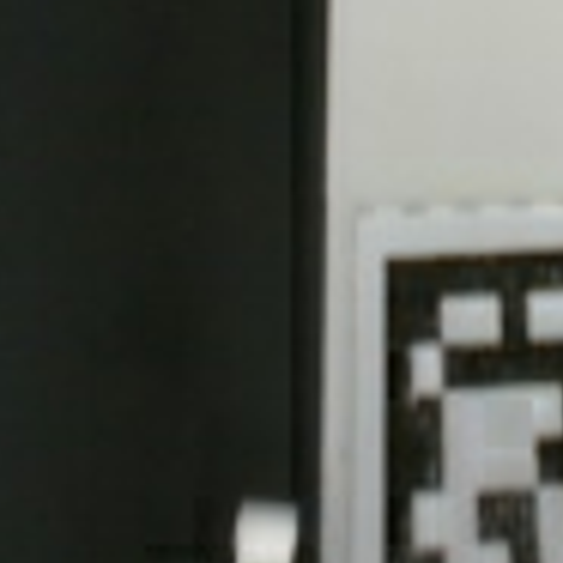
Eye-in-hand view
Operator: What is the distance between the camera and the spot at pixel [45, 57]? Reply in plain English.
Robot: The spot at pixel [45, 57] lies at roughly 0.234 meters from the camera.
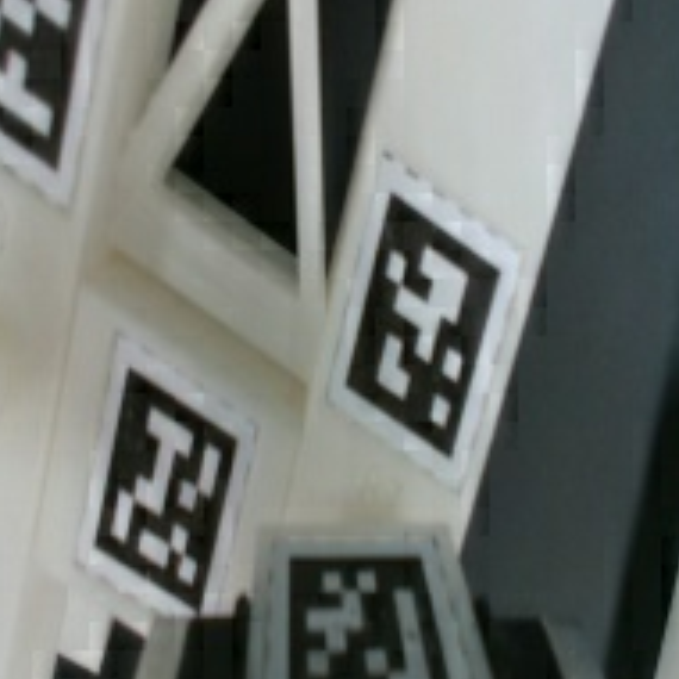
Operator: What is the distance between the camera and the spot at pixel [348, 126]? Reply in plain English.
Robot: The spot at pixel [348, 126] lies at roughly 0.188 meters from the camera.
